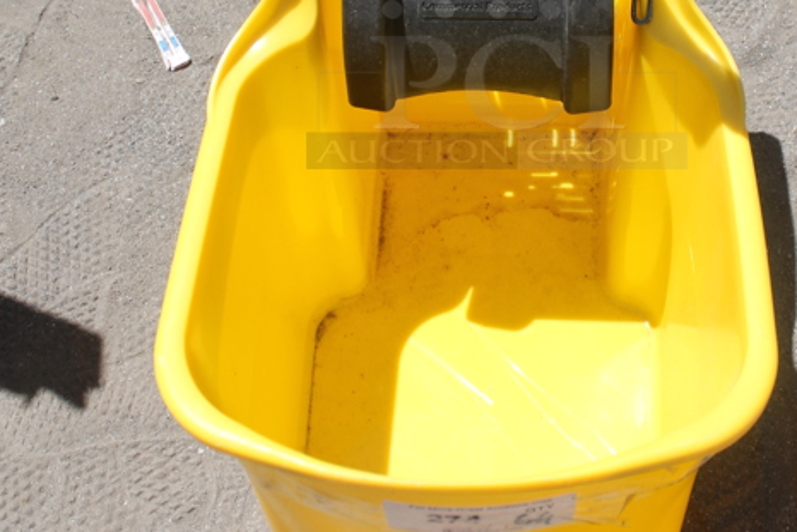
The white label sticker appears at a camera distance of 75.3 cm.
